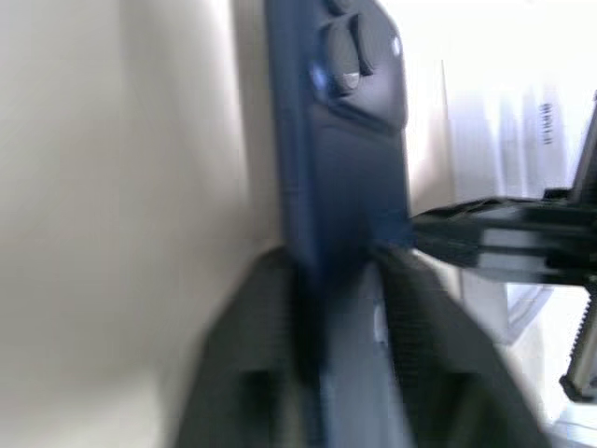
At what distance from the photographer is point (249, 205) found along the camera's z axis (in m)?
0.098

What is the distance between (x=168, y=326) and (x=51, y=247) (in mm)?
28

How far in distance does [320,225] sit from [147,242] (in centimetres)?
3.8

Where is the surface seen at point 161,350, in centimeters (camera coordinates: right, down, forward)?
(-3.0, 2.7, 7.9)

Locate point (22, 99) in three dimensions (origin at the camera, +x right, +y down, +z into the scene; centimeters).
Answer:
(-4.8, -2.2, 6.4)

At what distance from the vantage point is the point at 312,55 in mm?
86

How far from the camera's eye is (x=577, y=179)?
14.9 centimetres

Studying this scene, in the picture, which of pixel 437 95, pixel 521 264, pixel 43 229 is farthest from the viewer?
pixel 437 95

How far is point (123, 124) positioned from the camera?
0.247 feet

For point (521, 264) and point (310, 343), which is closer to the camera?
point (310, 343)

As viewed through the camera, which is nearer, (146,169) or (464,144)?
(146,169)

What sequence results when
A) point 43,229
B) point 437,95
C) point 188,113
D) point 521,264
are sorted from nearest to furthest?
point 43,229, point 188,113, point 521,264, point 437,95

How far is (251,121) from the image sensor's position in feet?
0.327

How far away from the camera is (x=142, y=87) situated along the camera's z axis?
78mm

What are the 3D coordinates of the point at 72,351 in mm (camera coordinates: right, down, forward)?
(-43, 24, 68)

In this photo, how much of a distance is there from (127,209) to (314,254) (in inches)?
1.62

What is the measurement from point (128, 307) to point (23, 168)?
3.2 centimetres

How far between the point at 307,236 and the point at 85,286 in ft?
0.151

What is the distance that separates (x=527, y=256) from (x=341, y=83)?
0.092 metres

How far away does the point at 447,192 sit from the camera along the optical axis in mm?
187

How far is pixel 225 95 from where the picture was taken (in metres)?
0.094

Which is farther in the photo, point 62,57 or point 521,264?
point 521,264

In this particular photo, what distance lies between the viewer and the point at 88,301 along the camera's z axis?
7.0 centimetres
